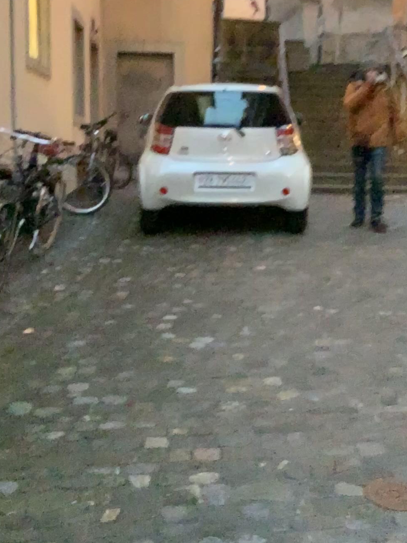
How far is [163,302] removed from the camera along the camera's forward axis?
426 centimetres

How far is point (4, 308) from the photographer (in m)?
4.10

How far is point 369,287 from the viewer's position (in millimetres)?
4550

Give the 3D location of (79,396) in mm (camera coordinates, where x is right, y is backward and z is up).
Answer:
(-540, -2944, -540)

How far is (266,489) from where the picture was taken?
87.5 inches

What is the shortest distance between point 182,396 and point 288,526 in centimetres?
99

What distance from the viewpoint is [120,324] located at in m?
3.87

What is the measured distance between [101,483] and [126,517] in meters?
0.22

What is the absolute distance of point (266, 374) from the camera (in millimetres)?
3146

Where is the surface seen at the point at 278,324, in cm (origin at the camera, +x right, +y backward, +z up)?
(43, -383, -30)

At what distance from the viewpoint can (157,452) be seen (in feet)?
8.11

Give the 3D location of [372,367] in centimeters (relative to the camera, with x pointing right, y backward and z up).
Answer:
(81, -319, -46)

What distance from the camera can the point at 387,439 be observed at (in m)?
2.52

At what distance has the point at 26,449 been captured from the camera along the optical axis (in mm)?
2507
